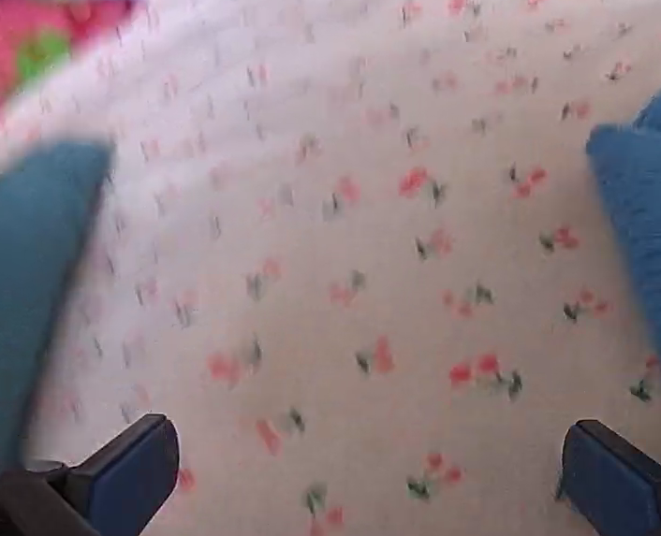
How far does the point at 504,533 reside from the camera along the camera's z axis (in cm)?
14.4

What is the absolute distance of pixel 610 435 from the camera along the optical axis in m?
0.12

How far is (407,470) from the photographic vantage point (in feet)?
0.55

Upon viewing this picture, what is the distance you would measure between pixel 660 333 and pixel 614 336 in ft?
0.07

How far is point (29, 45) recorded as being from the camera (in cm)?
55.8

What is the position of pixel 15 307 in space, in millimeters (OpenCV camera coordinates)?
(-132, 16, 273)

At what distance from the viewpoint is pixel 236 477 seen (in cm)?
18.4

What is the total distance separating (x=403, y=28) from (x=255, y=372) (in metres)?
0.22

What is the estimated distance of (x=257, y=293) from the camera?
0.780ft

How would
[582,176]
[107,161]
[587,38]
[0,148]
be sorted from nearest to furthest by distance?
[582,176] → [587,38] → [107,161] → [0,148]

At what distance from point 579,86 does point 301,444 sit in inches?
7.05

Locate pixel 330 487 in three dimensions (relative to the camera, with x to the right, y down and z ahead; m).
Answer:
(0.000, 0.055, 0.171)

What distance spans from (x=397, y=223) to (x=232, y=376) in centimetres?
7.6

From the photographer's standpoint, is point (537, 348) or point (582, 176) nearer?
point (537, 348)

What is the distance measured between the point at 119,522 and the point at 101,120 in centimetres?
36.3

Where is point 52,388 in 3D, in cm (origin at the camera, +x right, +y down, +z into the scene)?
(-11.4, 4.9, 26.8)

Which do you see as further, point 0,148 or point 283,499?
point 0,148

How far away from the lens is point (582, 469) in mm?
125

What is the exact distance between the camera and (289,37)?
1.302 feet

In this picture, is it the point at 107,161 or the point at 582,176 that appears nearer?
the point at 582,176

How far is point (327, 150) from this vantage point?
288 millimetres

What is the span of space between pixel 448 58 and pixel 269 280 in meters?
0.15

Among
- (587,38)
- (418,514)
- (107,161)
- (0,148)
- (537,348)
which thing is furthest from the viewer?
(0,148)
